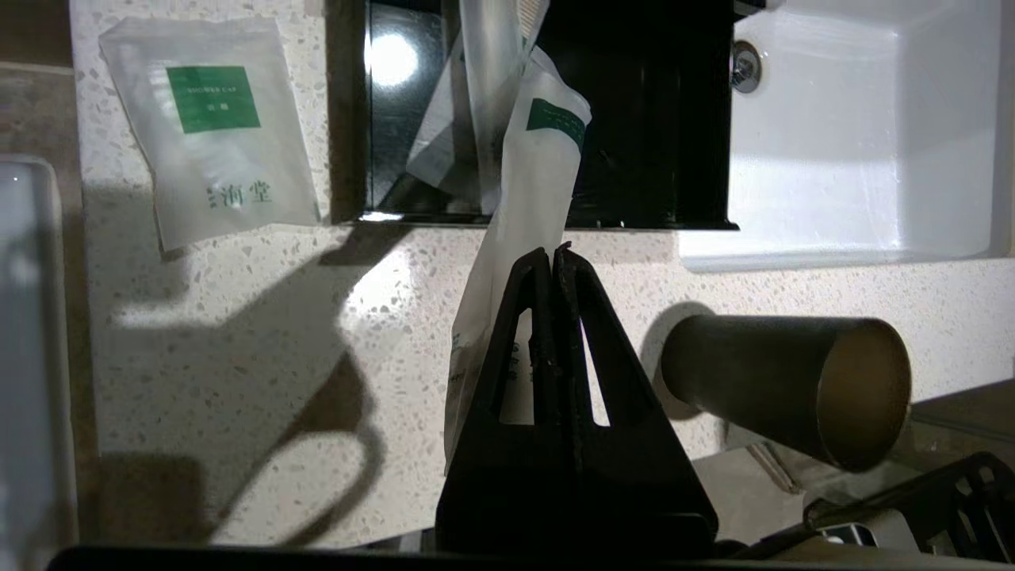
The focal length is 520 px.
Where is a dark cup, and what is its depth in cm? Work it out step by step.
Pixel: (786, 384)
Endpoints: (762, 437), (810, 317)
Size in pixels = √((810 − 762)² + (437 − 317)²) = 129 px
Actual size ≈ 7.0 cm
Depth = focal length × actual size ÷ size in pixels = 520 × 7.0 ÷ 129 = 28.2 cm
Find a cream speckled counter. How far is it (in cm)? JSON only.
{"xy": [262, 373], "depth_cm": 24.1}
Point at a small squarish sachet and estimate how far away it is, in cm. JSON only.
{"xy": [211, 126], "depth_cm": 21.3}
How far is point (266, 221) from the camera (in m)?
0.228
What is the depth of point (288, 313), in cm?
24.4
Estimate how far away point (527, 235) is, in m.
0.153
